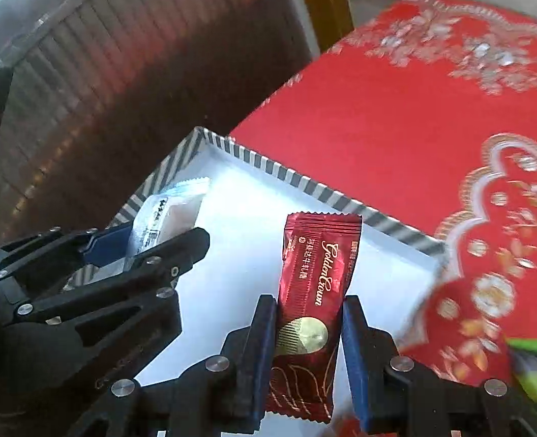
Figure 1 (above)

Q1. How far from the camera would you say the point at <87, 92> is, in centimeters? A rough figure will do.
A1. It's about 36 centimetres away.

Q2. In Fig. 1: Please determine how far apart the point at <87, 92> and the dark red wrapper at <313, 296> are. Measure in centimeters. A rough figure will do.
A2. 43 centimetres or so.

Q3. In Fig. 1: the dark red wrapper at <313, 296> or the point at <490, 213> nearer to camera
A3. The dark red wrapper at <313, 296> is closer to the camera.

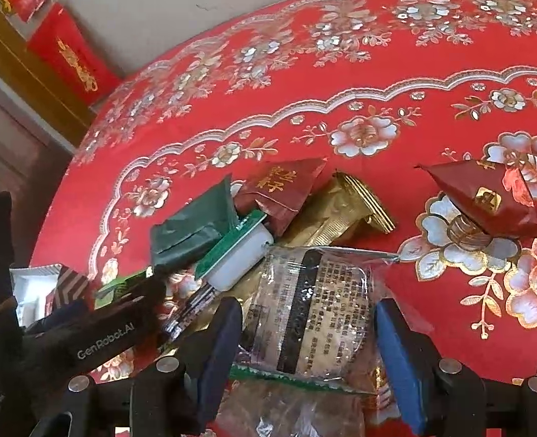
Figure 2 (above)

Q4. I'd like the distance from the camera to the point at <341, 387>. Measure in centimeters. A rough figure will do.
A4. About 10 centimetres.

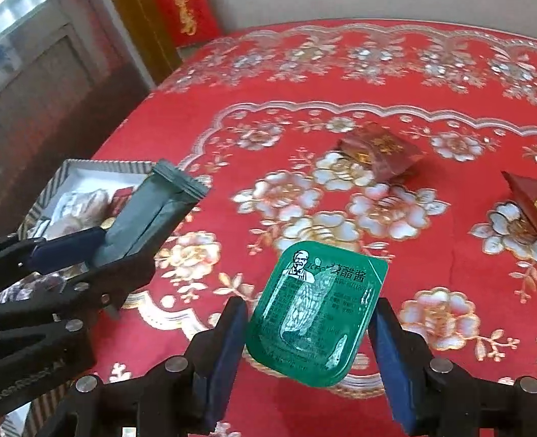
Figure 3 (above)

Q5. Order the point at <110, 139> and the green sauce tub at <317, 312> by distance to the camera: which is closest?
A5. The green sauce tub at <317, 312> is closest.

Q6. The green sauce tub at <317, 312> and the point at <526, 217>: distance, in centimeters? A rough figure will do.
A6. Estimated: 18 centimetres.

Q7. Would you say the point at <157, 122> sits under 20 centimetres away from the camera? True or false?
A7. False

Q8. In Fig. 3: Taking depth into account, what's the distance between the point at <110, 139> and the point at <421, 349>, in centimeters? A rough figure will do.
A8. Around 52 centimetres, point to point.

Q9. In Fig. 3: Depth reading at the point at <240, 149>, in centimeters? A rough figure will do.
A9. Approximately 33 centimetres.

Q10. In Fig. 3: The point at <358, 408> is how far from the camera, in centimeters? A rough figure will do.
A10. Roughly 15 centimetres.

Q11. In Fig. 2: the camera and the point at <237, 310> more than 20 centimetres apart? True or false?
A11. False

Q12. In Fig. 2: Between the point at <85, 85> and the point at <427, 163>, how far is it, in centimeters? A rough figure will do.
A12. Just about 75 centimetres.

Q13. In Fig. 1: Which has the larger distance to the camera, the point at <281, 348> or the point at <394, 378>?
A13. The point at <281, 348>, I'd say.

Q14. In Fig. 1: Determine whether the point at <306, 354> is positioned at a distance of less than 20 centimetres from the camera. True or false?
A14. True

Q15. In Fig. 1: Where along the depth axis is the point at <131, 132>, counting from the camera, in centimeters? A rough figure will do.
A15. It's 45 centimetres away.

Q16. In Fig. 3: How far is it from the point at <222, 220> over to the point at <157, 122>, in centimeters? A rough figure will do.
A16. I'd say 26 centimetres.

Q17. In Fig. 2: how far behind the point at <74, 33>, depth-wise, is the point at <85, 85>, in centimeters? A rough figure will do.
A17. 13 centimetres.

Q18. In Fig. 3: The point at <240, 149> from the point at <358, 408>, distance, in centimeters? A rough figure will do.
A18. About 27 centimetres apart.

